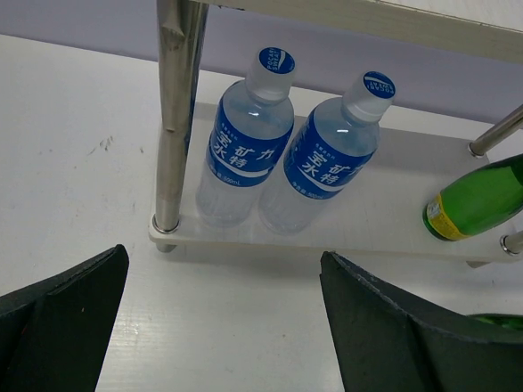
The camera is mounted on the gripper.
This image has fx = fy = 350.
<question>How should I move, left or right, to get my gripper in line with the green Perrier bottle at [482, 200]? Reply in plain English.</question>
<answer>I'm going with right.</answer>
<question>Would the gripper have to move left or right to meet the metal shelf leg at [181, 18]? Reply in plain English.</question>
<answer>The metal shelf leg at [181, 18]? left.</answer>
<question>From the tips of the fingers, how far forward along the approach axis is the metal shelf leg at [181, 18], in cm? Reply in plain English.</question>
<answer>About 8.9 cm, forward only.</answer>
